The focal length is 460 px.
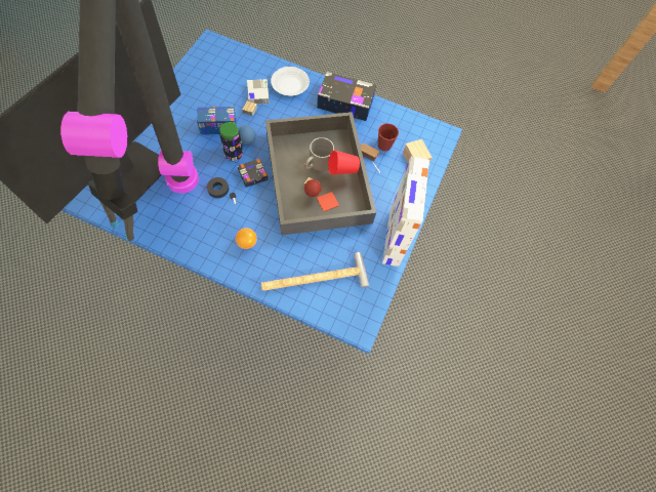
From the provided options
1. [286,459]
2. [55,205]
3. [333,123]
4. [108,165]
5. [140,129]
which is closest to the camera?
[108,165]

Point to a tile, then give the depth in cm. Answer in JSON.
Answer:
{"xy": [327, 201], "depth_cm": 152.7}

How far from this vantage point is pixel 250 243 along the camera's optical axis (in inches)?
55.31

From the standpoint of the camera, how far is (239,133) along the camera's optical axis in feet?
4.886

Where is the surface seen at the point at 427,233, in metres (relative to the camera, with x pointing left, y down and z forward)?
(-0.546, -0.070, 2.531)

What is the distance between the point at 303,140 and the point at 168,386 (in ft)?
4.248

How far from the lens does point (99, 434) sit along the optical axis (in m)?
2.016

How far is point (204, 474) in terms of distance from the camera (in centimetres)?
197.7

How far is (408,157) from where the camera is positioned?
160.0cm

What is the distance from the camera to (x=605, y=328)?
7.756 feet

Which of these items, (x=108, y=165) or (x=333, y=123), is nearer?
(x=108, y=165)

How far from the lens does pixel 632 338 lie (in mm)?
2350

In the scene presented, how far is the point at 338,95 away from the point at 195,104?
0.518 m

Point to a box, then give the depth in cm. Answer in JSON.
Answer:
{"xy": [257, 91], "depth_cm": 167.5}

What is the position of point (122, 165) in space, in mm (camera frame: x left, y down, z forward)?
(656, -257, 1479)

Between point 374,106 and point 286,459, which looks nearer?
point 374,106

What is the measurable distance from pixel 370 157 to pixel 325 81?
33.0 centimetres

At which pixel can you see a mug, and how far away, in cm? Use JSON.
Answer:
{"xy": [320, 150], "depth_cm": 160.1}

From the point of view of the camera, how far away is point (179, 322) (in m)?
2.242

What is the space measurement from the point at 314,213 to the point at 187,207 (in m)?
0.410
